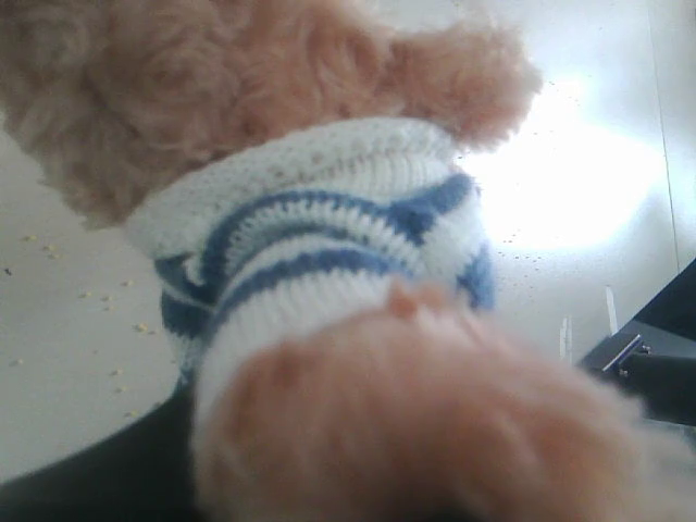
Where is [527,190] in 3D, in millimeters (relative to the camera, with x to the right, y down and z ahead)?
(156, -39, 461)

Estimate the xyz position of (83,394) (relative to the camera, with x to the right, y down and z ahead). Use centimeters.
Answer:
(-9.6, 5.7, 19.7)

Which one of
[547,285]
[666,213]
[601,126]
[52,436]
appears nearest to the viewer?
[52,436]

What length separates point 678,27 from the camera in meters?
0.880

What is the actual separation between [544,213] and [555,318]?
0.094 metres

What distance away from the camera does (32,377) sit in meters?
0.186

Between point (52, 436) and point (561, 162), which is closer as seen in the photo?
point (52, 436)

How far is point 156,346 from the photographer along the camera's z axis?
0.218 metres

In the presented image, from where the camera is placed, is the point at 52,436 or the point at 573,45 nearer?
the point at 52,436

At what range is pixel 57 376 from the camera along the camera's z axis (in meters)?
0.192

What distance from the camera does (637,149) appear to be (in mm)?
685

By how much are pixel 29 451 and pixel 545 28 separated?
516 millimetres

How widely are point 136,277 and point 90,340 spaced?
28mm

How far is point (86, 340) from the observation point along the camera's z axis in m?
0.199

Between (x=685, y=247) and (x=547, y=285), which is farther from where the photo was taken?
(x=685, y=247)

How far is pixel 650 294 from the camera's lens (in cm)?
68.0

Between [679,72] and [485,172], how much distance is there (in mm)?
657

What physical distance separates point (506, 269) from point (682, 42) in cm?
72.1

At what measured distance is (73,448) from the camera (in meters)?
0.194

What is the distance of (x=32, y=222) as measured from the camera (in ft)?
0.621

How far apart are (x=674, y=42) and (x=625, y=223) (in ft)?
1.357

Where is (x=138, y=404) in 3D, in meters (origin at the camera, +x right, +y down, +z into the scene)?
(-0.081, 0.065, 0.211)

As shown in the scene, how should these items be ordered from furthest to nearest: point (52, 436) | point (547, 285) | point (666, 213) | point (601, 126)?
point (666, 213) > point (601, 126) > point (547, 285) > point (52, 436)
